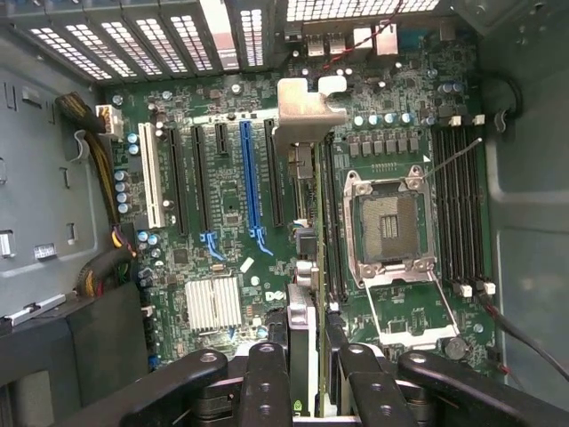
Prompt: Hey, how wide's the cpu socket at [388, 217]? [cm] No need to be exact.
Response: 8 centimeters

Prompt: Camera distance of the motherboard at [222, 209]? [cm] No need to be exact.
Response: 30 centimeters

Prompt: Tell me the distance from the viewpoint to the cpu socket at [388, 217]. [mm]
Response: 303 millimeters

